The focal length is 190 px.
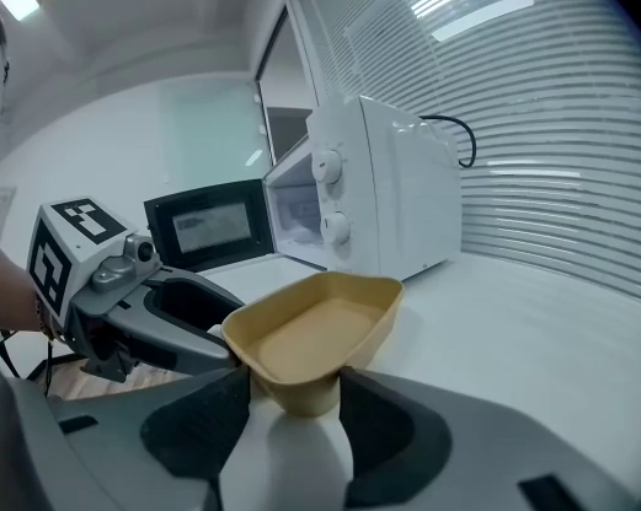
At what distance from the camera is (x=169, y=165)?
1.191 meters

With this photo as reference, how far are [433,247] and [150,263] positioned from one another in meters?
0.387

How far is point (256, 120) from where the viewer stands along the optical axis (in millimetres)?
1494

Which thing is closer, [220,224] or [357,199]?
[357,199]

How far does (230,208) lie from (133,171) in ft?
4.918

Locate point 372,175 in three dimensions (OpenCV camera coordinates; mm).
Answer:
(60, -92, 208)

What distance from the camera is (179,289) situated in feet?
0.481

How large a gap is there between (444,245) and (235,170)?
5.454 feet

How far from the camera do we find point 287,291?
0.167 metres

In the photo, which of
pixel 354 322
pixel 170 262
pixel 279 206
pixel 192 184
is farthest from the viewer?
pixel 192 184

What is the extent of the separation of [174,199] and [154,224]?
8.7 centimetres

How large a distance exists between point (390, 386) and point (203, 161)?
1831mm

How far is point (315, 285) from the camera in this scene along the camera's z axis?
19.2 centimetres

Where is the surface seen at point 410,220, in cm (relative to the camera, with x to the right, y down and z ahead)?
(12.4, -5.0, 25.1)

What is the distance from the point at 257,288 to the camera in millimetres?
349

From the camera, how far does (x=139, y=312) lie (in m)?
0.089

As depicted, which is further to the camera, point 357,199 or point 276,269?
point 276,269

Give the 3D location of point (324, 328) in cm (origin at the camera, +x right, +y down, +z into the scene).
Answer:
(0.4, 6.3, 15.3)

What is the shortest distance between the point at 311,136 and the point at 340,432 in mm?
312

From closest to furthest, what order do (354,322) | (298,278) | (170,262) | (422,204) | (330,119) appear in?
(354,322) → (330,119) → (422,204) → (298,278) → (170,262)

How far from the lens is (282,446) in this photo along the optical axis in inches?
3.03

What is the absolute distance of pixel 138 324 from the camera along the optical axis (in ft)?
0.263

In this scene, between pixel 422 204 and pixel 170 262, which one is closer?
pixel 422 204
